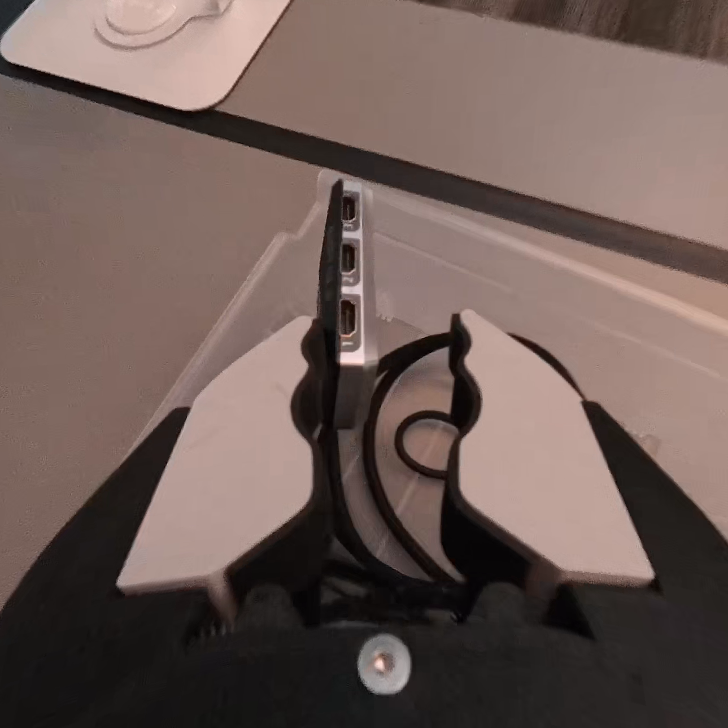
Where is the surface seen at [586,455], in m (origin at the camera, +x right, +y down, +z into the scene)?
(0.040, 0.016, 0.080)

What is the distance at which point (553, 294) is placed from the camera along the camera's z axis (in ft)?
0.895

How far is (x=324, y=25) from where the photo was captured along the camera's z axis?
0.370m

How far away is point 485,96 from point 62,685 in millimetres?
380

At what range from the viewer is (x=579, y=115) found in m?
0.310

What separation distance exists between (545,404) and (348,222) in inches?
4.13

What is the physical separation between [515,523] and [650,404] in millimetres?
224

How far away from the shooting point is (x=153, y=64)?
0.373 metres

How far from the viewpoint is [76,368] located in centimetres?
30.0

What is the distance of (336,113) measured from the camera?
1.111ft

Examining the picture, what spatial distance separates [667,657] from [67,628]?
0.241 feet

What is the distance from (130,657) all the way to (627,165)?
0.357 meters

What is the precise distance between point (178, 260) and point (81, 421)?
0.384 ft

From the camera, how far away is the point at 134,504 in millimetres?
76

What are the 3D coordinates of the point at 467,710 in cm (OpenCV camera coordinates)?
(1.1, 3.5, 4.7)

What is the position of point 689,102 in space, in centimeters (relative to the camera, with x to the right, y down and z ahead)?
(23.3, -18.6, 30.1)

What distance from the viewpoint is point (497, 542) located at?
0.220ft

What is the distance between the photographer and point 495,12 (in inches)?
52.23
